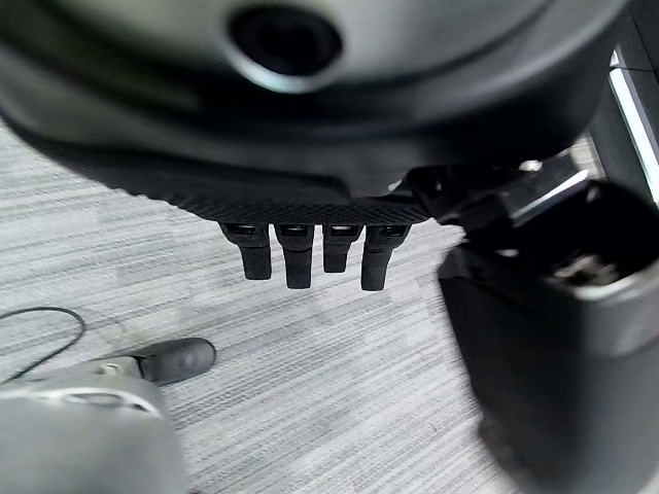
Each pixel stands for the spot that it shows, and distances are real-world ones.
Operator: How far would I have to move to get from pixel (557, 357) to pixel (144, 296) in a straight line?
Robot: My estimate is 601 mm.
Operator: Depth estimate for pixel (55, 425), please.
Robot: Pixel (55, 425) sits about 215 mm away.
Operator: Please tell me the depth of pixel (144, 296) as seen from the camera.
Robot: Somewhere near 530 mm.
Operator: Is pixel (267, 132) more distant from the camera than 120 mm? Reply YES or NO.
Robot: NO.
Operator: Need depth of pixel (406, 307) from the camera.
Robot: Its depth is about 691 mm.
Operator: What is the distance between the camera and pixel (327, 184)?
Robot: It's roughly 69 mm from the lens.
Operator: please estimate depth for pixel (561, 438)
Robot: Looks like 82 mm.
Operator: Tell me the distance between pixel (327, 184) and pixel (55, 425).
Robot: Somewhere around 280 mm.
